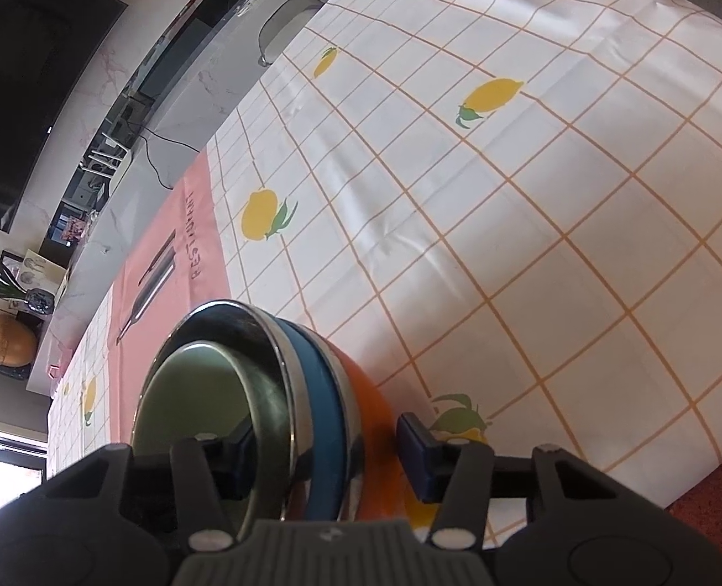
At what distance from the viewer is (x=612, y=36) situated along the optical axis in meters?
0.18

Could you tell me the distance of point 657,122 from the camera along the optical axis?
0.15 metres

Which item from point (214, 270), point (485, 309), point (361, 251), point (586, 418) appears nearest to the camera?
point (586, 418)

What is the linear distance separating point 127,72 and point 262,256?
1.54 metres

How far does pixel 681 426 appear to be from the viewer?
114 mm

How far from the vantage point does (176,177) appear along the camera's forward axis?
1.47 metres

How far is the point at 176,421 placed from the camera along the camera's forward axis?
0.16 m

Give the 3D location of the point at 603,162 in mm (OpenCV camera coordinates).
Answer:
(118, -65, 169)

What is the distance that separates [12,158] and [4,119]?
186mm

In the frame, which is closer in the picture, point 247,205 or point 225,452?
point 225,452

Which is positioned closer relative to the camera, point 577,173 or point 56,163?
point 577,173

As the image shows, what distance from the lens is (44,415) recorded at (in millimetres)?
2019

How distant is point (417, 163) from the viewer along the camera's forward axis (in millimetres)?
248

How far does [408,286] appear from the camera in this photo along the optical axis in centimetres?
22.1

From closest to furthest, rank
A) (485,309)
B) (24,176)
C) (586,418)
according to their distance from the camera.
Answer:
(586,418), (485,309), (24,176)

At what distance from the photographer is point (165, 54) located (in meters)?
1.33

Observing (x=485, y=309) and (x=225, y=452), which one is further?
(x=485, y=309)

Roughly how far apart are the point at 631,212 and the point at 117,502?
204 mm

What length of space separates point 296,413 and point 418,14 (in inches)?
14.07

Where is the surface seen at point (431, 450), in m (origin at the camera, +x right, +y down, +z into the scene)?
(0.018, 0.039, 0.098)

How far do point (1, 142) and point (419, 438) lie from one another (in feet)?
6.25

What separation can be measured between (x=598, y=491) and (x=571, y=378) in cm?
9.3

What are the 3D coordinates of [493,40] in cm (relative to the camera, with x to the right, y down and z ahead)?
(9.6, -18.0, 24.4)
